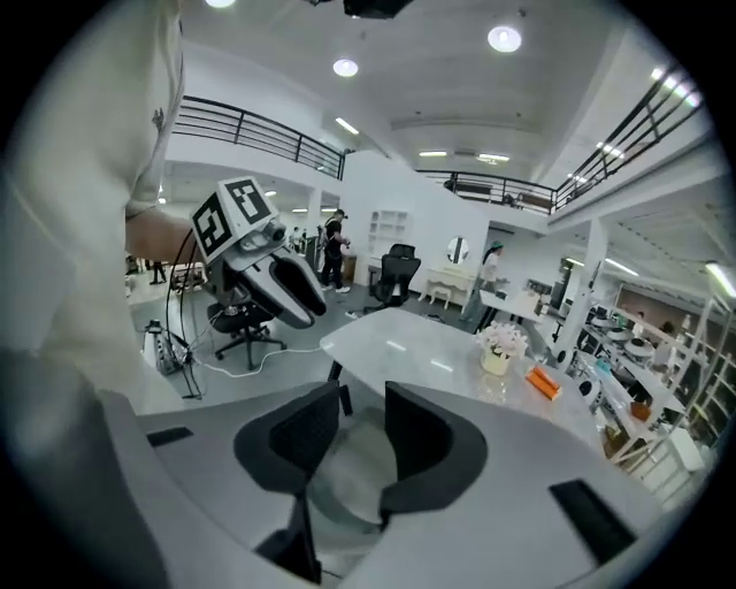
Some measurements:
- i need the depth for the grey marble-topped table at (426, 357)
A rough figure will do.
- about 66 centimetres
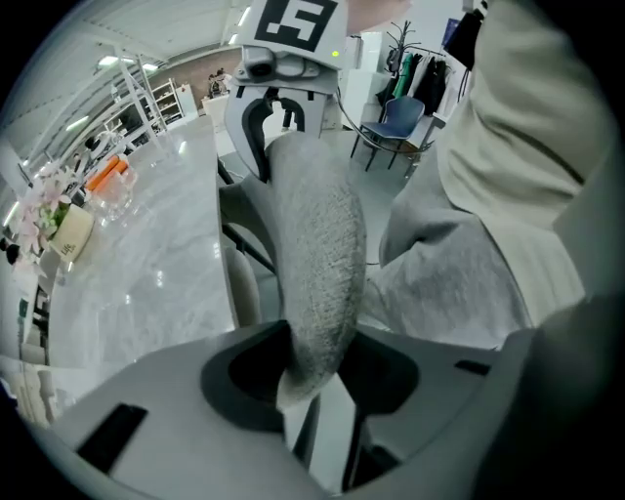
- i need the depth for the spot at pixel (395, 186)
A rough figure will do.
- about 141 centimetres
